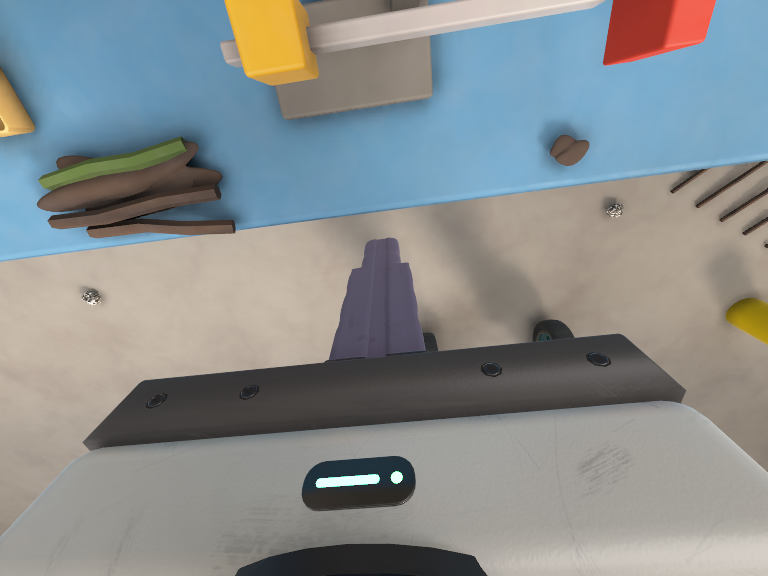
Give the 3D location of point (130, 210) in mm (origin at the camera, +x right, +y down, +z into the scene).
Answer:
(-333, -102, 400)

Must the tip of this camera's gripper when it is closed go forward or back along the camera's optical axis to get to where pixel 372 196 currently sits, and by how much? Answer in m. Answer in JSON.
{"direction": "forward", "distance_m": 0.222}

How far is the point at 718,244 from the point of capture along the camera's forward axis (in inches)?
35.41

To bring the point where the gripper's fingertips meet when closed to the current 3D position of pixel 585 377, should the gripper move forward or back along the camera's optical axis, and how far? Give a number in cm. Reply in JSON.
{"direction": "back", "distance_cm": 14.2}

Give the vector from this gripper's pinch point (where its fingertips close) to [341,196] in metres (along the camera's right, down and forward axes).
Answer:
(-0.060, -0.107, 0.222)

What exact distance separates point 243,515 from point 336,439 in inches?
0.72

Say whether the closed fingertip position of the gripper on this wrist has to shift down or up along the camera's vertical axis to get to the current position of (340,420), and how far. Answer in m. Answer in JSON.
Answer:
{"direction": "down", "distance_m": 0.050}

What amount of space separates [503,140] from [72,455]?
6.803ft

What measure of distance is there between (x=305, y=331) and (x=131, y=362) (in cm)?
67.2

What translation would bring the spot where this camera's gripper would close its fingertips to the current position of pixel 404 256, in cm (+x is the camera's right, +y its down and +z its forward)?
(6.2, -7.3, 71.4)

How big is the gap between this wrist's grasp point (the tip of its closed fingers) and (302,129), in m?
0.278

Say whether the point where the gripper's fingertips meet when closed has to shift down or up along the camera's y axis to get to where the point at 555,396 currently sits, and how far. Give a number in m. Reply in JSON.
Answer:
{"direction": "down", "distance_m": 0.044}

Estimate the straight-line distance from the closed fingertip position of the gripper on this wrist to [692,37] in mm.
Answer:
279

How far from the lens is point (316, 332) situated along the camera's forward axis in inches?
41.48

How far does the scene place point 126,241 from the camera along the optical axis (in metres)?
0.463

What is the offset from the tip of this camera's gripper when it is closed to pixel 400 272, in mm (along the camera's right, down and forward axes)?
(8, 15, -58)

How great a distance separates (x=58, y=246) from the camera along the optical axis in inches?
18.33

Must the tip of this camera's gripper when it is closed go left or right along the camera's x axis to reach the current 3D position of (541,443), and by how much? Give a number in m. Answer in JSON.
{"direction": "right", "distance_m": 0.028}

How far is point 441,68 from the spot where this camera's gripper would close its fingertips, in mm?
290

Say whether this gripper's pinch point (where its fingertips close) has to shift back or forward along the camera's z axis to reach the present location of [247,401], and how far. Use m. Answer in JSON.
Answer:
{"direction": "back", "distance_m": 0.135}
